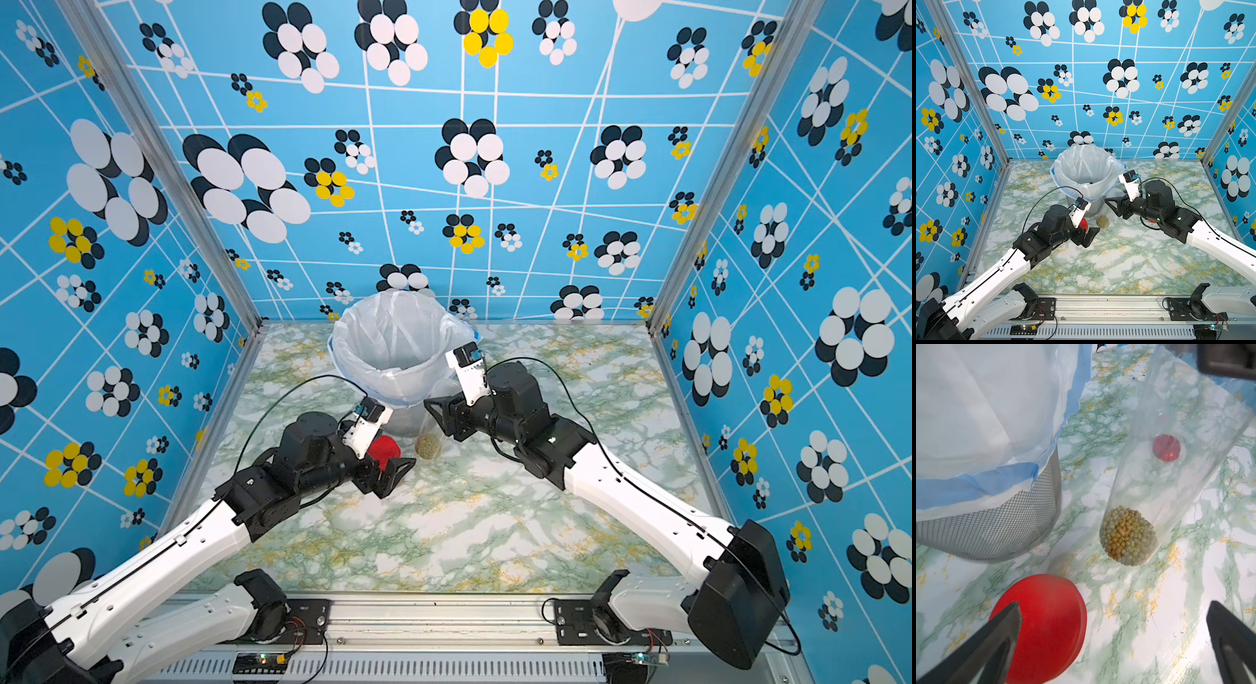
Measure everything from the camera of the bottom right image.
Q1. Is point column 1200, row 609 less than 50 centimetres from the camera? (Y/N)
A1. Y

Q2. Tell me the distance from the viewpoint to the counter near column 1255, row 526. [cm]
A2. 32.2 centimetres

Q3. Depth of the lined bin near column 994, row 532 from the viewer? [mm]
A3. 220 millimetres

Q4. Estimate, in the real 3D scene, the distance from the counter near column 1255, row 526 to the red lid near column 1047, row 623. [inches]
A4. 15.5 inches

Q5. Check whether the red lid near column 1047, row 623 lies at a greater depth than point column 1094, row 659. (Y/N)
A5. N

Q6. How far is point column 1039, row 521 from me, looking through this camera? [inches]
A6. 10.3 inches

